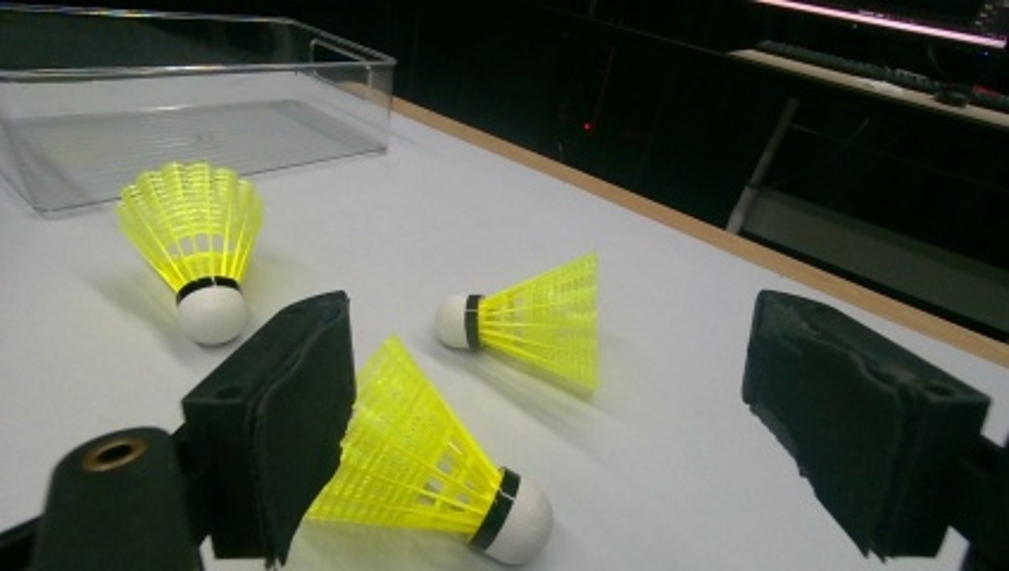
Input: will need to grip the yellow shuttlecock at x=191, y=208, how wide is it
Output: 5.6 centimetres
